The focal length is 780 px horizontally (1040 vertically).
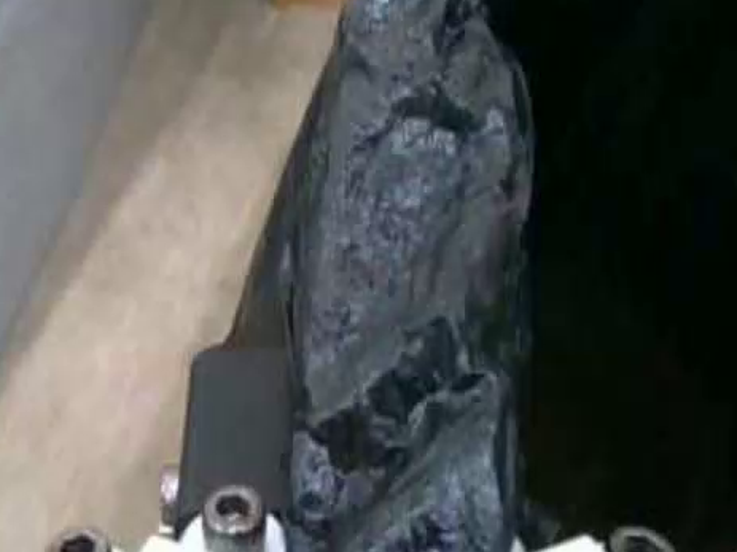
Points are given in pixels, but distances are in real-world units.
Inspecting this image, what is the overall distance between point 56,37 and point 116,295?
0.172 metres

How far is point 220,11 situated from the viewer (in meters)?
0.903

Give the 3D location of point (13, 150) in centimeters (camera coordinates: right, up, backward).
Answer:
(-27.5, 7.4, -57.6)

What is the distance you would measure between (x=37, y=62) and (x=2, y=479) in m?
0.253

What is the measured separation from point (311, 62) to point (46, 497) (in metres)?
0.466

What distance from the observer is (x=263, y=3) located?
0.918 m

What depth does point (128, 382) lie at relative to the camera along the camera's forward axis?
1.881ft

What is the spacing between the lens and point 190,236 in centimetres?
67.5

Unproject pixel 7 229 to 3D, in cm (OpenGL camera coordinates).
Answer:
(-27.8, 2.8, -57.1)

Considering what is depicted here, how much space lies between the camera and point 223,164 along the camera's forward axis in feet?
2.414

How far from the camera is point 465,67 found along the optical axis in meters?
0.128

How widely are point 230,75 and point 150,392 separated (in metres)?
0.341

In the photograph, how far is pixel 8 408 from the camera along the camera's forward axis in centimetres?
55.2

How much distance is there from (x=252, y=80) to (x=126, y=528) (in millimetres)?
429

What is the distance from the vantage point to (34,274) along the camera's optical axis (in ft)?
2.040

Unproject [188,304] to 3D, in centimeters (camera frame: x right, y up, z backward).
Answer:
(-14.7, -1.7, -62.5)

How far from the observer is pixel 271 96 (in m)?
0.806
